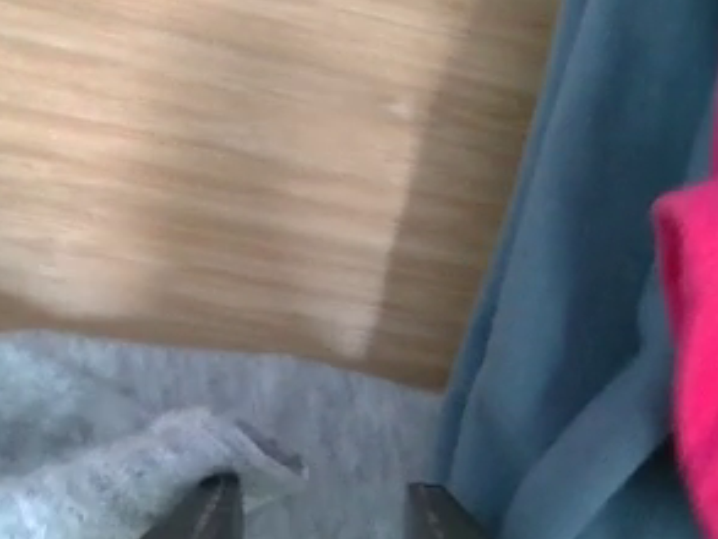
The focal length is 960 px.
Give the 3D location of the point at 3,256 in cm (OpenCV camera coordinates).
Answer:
(-6.5, -0.2, 17.4)

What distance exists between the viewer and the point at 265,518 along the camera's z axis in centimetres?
16.5

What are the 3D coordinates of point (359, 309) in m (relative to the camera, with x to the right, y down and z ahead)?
(0.000, 0.008, 0.187)

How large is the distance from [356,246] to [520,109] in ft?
0.135

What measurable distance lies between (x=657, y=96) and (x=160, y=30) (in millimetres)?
87

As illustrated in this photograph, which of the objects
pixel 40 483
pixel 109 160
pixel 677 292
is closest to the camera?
pixel 677 292

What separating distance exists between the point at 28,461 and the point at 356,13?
10.0 cm

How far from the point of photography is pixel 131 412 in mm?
166

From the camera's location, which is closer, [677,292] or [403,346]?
[677,292]

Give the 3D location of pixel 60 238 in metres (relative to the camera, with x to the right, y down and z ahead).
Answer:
(-0.055, -0.005, 0.176)

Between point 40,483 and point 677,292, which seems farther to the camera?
point 40,483

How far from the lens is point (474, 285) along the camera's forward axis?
0.191 meters

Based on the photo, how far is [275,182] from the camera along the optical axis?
18.2 cm

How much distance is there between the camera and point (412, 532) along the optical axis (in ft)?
0.458

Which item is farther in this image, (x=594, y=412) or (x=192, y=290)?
(x=192, y=290)

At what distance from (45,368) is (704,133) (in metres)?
0.111

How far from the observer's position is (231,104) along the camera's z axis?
180mm

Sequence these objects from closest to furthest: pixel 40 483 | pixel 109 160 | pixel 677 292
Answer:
pixel 677 292 → pixel 40 483 → pixel 109 160

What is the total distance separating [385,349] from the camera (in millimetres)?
189

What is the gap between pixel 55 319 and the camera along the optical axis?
17.7 cm

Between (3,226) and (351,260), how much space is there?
64mm

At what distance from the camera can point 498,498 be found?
0.470 ft

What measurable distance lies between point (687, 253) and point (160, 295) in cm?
10.1
